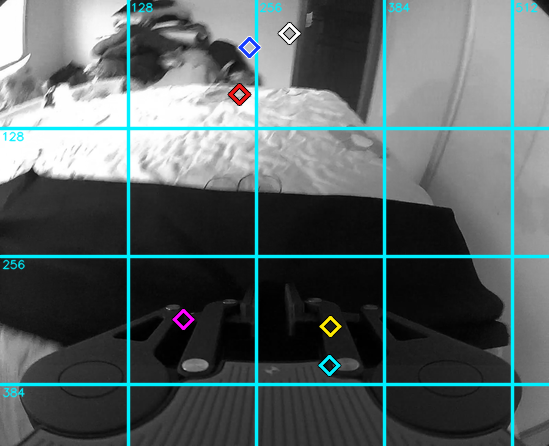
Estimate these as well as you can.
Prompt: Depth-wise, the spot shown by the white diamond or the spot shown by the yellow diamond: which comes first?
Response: the spot shown by the yellow diamond

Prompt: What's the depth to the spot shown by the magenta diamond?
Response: 8 cm

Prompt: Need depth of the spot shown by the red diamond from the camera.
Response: 38 cm

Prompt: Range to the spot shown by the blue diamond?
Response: 171 cm

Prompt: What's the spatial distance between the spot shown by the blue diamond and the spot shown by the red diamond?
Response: 186 cm

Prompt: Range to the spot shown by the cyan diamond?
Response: 5 cm

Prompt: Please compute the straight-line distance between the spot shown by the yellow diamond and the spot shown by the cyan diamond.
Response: 2 cm

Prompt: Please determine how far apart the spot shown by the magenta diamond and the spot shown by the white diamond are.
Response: 227 cm

